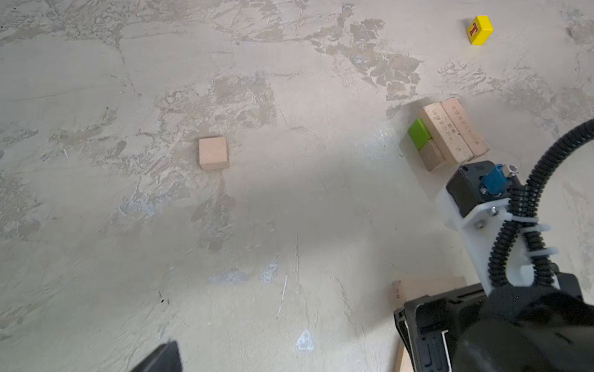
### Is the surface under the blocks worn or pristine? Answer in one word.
Worn

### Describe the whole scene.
A scuffed, pale grey surface holds a few scattered toy-like blocks, with one tan block alone on the left and a cluster of tan pieces and a green one on the right. A small yellow block lies near the top right. Black gripper parts with ribbed black tubing and a blue fitting fill the lower right, partly covering another tan piece.

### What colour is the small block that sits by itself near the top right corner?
Yellow, with a dark reddish marking

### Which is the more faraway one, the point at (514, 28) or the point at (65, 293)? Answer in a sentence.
Of the point at (514, 28) and the point at (65, 293), the camera is farther from the point at (514, 28).

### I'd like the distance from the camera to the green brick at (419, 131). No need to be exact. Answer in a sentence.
The photo places the green brick at (419, 131) at a depth of 0.36 metres.

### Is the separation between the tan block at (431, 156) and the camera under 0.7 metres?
yes

